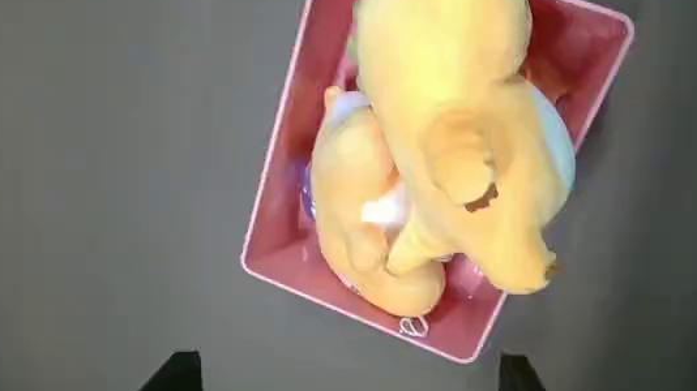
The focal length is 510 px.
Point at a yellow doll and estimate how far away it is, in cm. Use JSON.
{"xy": [478, 144], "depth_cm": 29.6}
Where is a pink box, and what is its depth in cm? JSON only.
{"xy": [580, 43], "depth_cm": 44.4}
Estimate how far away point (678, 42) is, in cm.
43.8
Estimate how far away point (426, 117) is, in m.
0.326
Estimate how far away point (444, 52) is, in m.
0.311
